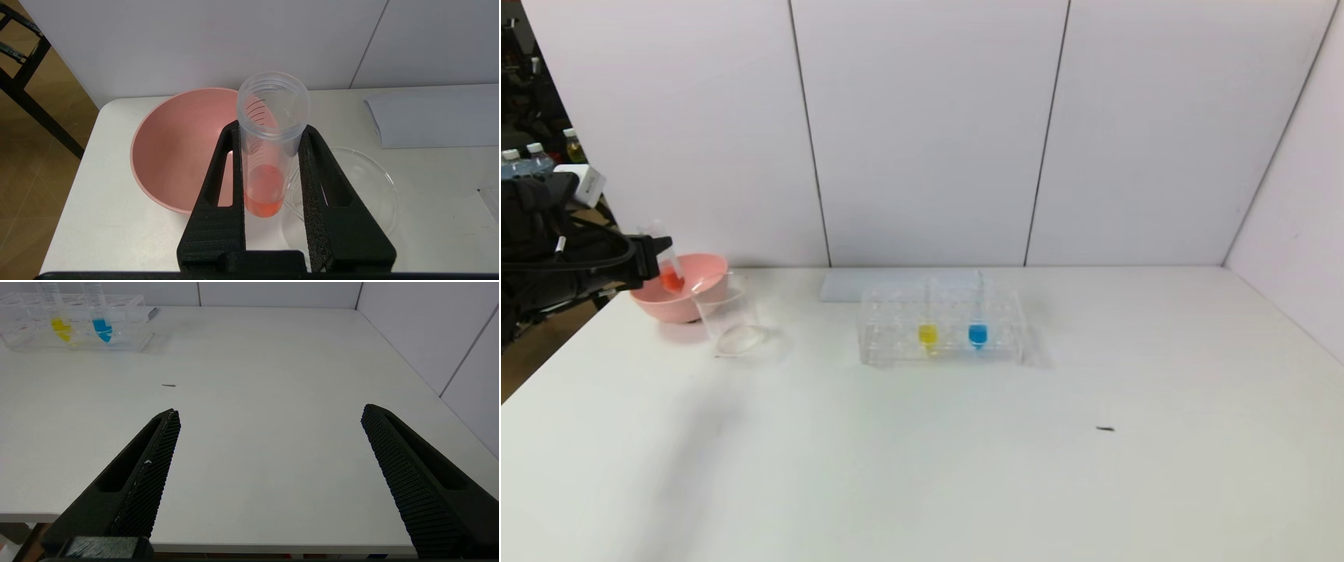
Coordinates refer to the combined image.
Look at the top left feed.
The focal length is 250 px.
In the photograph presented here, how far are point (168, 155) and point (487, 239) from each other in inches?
14.30

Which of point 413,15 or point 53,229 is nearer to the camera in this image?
point 413,15

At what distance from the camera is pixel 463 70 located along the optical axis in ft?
1.251

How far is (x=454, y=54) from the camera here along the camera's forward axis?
1.167 feet

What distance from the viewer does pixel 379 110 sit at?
0.363 metres

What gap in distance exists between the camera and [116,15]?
28.3cm

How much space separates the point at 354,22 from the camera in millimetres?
309

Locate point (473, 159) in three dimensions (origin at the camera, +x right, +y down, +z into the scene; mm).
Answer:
(292, 28, 322)

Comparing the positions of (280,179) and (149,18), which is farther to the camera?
(149,18)

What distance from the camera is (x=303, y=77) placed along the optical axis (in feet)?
1.235

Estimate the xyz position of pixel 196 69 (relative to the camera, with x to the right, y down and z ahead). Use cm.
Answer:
(-7.1, -9.6, 35.3)

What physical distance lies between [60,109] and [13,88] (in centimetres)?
69.5

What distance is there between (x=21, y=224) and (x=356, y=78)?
1.325 metres

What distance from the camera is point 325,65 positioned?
1.185ft

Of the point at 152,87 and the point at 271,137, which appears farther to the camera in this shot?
the point at 152,87

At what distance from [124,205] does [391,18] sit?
395 mm

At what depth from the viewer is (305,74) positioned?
372 millimetres
